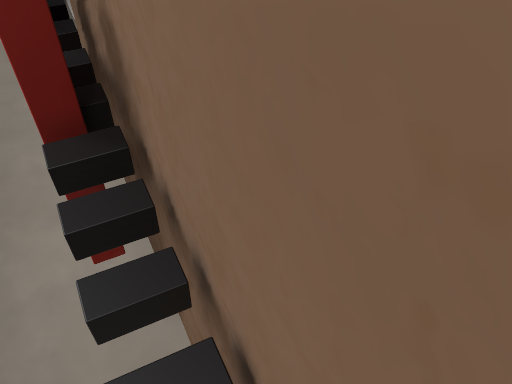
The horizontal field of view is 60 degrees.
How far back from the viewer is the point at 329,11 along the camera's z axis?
0.415 feet

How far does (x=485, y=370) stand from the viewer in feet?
0.370

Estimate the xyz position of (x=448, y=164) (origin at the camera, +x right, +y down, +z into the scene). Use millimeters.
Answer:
(44, -6, 103)

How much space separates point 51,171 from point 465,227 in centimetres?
53.3

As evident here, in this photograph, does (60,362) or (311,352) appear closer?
(311,352)

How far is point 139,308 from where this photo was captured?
43.1cm

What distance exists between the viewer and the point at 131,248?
173.3 cm

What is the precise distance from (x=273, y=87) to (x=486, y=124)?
0.321 ft

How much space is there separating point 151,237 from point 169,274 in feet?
1.676

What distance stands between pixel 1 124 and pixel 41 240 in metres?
0.820

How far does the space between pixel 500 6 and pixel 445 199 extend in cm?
4.5

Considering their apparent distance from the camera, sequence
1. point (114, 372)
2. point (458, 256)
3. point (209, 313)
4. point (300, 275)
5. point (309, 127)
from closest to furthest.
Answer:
point (458, 256), point (309, 127), point (300, 275), point (209, 313), point (114, 372)

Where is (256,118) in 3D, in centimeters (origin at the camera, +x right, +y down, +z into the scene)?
(0.0, -3.3, 20.1)

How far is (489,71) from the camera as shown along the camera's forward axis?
0.086 metres

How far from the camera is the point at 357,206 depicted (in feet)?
0.476

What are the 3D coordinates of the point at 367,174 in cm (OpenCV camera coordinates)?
(3.4, -0.5, 13.4)

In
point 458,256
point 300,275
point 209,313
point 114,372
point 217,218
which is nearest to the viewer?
point 458,256

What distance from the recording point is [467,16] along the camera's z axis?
0.283 feet

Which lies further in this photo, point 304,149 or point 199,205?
point 199,205

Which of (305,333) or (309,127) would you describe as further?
(305,333)

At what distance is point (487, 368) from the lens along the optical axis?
11.2 cm

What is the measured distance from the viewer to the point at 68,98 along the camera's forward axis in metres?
0.587

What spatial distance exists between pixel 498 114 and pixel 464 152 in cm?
1.3
